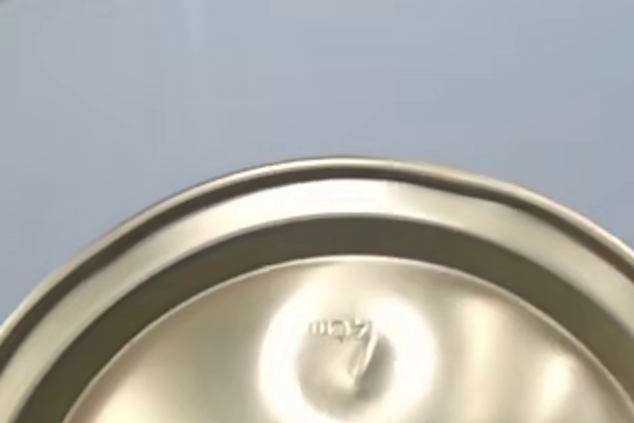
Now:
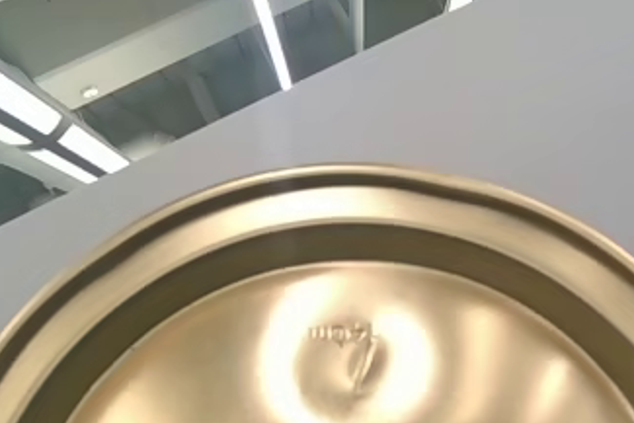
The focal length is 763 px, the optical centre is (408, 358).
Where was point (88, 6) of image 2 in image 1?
out of view
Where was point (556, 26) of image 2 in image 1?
out of view
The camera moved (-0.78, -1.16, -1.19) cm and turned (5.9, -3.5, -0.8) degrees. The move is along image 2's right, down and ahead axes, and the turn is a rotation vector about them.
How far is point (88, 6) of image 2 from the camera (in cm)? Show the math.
Match in image 1: out of view, so can't triangulate
Estimated depth ≈ 42.7 cm
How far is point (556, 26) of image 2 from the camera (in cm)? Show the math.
Match in image 1: out of view, so can't triangulate
Estimated depth ≈ 19.0 cm
